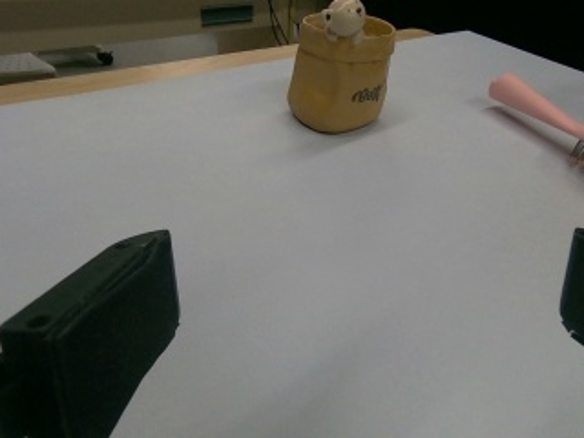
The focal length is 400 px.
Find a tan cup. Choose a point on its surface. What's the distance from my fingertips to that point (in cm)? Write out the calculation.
Where the fingertips would meet: at (360, 245), depth ~ 11.4 cm
Tan cup: at (336, 97), depth ~ 30.8 cm
Ahead = object depth - fingertip depth = 30.8 - 11.4 = 19.4 cm
Right of the fingertips ~ -0.2 cm
Down from the fingertips ~ -10.2 cm
Straight-line distance = sqrt(ahead**2 + right**2 + down**2) = sqrt(19.4**2 + (-0.2)**2 + (-10.2)**2) = 21.9 cm
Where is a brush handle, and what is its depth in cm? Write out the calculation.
Position in the image: (510, 90)
Edges: (493, 81), (583, 126)
Span in pixels = sqrt((583 - 493)**2 + (126 - 81)**2) = 101 px
Physical span ~ 9.6 cm
Distance from the camera = focal length * physical span / span in pixels = 400 * 9.6 / 101 = 38.0 cm
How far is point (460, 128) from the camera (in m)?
0.368
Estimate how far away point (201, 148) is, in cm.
29.2
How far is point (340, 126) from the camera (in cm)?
32.4
